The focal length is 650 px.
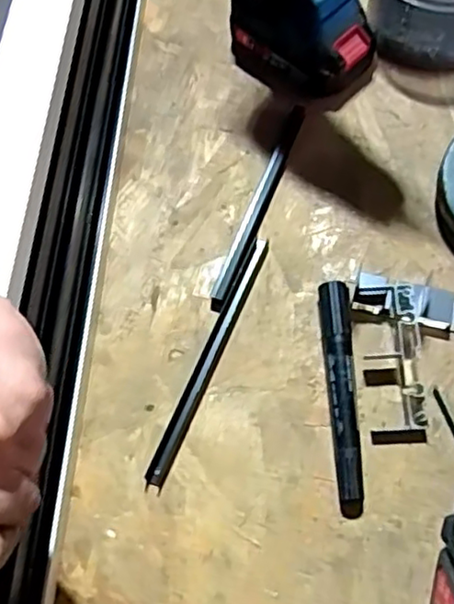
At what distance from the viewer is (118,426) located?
0.423 meters

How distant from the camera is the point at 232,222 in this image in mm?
476

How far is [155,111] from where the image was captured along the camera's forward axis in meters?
0.529

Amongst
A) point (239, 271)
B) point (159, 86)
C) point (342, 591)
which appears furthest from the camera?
point (159, 86)

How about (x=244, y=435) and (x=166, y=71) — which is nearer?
(x=244, y=435)

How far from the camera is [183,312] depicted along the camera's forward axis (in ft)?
1.484

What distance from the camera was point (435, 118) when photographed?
1.652ft

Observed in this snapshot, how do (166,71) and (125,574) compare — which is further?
(166,71)

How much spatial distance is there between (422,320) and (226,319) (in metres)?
0.132

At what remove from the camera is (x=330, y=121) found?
1.673 ft

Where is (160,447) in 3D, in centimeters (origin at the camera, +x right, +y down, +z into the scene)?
(-4.0, 9.1, 41.5)

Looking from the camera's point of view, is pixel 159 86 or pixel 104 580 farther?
pixel 159 86

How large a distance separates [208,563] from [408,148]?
330 millimetres

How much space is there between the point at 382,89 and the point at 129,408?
324mm

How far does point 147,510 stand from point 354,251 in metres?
0.222

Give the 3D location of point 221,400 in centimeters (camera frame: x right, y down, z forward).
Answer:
(-0.2, 6.3, 42.3)

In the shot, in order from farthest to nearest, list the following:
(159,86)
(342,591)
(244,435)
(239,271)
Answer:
(159,86) → (239,271) → (244,435) → (342,591)

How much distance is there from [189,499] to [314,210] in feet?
0.724

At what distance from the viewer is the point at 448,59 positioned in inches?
20.43

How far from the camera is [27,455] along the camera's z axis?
27.6 cm

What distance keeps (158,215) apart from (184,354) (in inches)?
4.46

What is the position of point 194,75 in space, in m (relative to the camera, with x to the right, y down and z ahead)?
(-0.026, -0.192, 0.542)

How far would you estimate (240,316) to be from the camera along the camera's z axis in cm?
44.7
